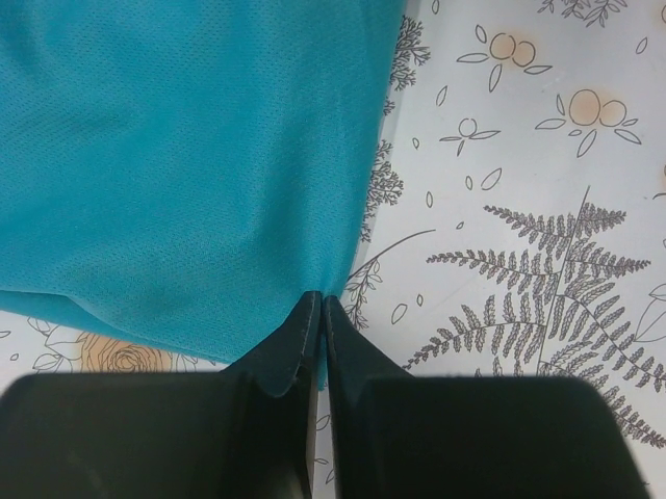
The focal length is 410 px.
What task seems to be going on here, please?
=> The robot seems to be handling a piece of fabric, perhaps to fold or move it.
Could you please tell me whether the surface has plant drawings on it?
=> Yes, the pale surface is decorated with leaves and other plant drawings.
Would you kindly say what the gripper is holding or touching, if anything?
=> The edge of a blue cloth
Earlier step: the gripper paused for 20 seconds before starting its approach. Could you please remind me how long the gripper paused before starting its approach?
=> 20 seconds
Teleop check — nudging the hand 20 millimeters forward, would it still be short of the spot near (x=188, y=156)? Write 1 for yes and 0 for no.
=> 1
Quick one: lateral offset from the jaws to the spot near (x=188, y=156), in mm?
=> Left: 46 millimeters.
